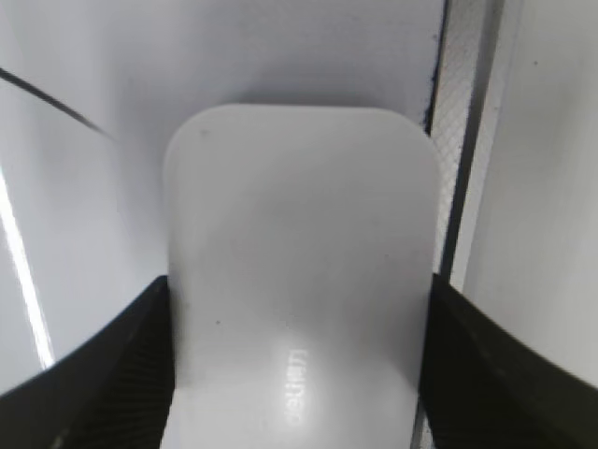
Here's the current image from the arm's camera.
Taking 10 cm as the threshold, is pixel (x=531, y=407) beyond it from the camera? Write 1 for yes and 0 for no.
0
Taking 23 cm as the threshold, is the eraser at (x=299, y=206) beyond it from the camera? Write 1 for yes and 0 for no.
0
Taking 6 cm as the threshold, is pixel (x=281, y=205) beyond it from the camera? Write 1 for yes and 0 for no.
1
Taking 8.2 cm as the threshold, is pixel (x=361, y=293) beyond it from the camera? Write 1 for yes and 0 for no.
1
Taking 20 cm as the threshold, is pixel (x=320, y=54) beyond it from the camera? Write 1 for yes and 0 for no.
0
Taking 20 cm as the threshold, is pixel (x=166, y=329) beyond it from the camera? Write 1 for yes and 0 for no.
0
